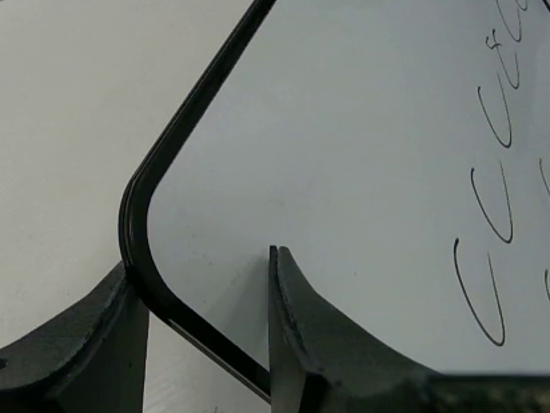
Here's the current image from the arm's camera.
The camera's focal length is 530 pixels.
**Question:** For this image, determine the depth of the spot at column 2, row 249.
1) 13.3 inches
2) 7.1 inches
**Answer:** 1)

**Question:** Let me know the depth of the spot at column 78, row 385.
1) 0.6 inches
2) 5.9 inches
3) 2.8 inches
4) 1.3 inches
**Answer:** 3)

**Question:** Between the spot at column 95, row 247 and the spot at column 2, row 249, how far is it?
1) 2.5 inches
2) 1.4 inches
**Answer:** 1)

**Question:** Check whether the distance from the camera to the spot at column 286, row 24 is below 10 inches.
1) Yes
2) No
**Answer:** 1)

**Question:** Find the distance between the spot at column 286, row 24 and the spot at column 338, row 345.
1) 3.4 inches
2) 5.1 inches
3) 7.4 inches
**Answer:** 2)

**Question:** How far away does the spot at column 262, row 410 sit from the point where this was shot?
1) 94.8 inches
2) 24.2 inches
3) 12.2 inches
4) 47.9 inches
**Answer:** 3)

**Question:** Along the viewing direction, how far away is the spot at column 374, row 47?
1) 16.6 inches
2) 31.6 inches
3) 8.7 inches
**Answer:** 3)

